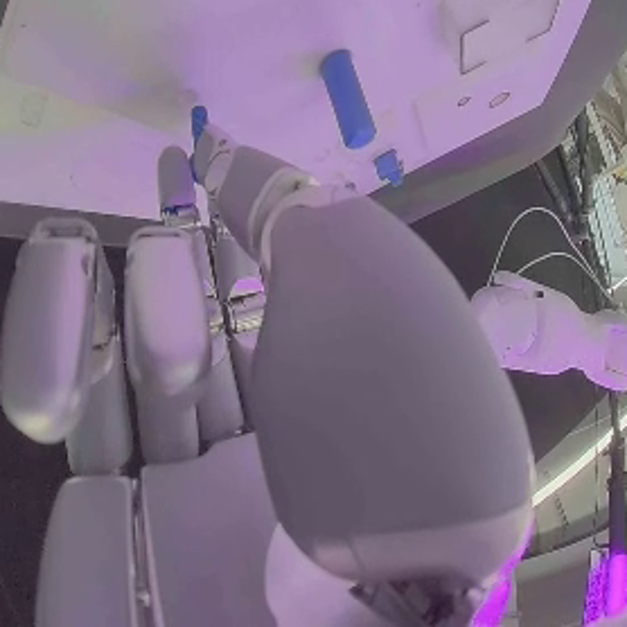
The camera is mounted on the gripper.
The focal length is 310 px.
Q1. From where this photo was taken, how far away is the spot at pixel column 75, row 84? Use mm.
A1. 91 millimeters

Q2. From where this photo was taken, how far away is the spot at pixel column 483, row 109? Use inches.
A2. 9.5 inches

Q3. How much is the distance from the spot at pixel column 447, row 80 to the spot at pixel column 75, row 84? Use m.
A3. 0.233 meters

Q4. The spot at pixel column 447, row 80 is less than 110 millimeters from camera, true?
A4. no

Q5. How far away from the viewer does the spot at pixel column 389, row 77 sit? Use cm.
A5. 16.8 centimeters

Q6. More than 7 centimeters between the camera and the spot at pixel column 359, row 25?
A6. yes

